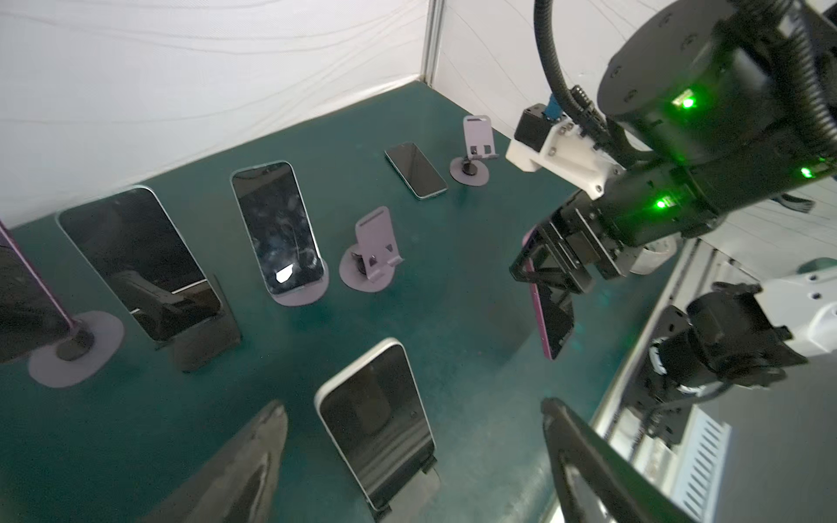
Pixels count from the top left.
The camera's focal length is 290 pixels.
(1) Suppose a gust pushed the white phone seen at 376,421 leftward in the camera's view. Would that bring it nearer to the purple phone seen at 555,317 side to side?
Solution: no
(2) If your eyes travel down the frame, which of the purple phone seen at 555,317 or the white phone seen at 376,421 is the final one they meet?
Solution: the white phone
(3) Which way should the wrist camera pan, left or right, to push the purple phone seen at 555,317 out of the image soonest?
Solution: left
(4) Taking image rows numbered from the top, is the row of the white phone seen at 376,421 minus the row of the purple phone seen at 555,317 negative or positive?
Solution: positive
